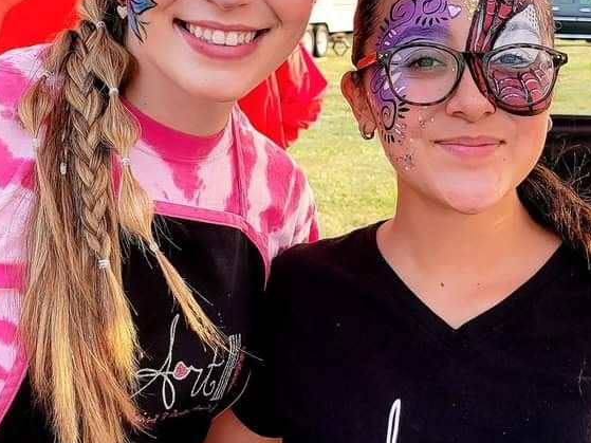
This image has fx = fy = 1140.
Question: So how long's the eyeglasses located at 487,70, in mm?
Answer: Estimated 146 millimeters.

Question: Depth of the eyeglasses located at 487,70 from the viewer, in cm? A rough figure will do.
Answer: It's roughly 82 centimeters from the lens.

